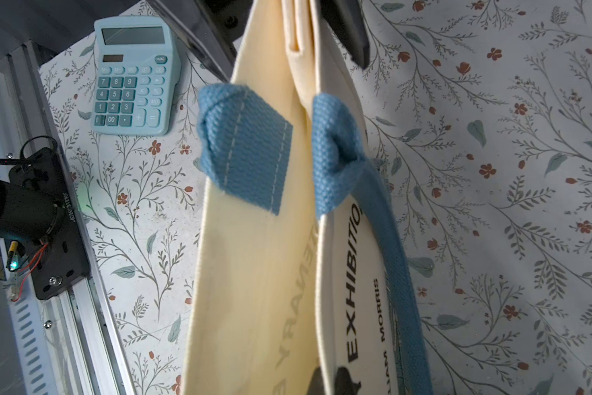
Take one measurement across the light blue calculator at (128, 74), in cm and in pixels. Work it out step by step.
Real span ≈ 11.9 cm
Edges: (97, 74), (179, 76)
Span in pixels = √((179 − 97)² + (76 − 74)²) = 82 px
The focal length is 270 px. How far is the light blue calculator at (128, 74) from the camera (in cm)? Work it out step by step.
Distance = focal length × real span / span in pixels = 270 × 11.9 / 82 = 39.2 cm
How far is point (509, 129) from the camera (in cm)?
30.8
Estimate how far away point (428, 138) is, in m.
0.320
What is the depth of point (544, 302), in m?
0.271
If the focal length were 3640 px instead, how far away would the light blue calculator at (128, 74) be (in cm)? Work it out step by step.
Distance = focal length × real span / span in pixels = 3640 × 11.9 / 82 = 528.2 cm
